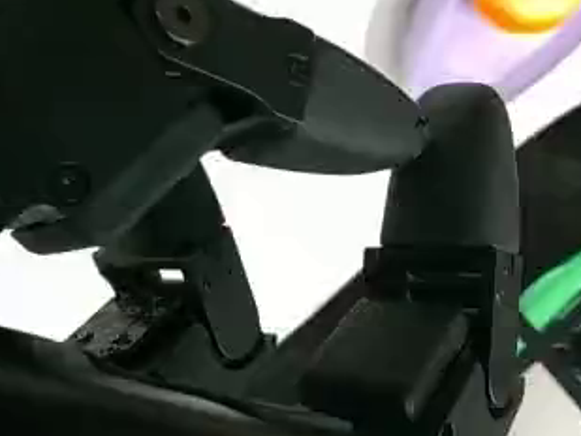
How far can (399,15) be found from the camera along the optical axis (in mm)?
317

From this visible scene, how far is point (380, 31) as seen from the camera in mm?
316

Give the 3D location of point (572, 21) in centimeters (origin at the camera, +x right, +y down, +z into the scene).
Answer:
(16.4, -11.6, 41.9)

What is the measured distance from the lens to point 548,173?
0.94 m

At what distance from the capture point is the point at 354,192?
1.448 feet

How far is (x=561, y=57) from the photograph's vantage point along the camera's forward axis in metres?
0.43

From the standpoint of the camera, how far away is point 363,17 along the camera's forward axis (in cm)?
29.9

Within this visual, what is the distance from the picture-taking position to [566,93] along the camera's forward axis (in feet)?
1.97

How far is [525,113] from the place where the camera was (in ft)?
1.86

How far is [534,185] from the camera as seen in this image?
94.2cm
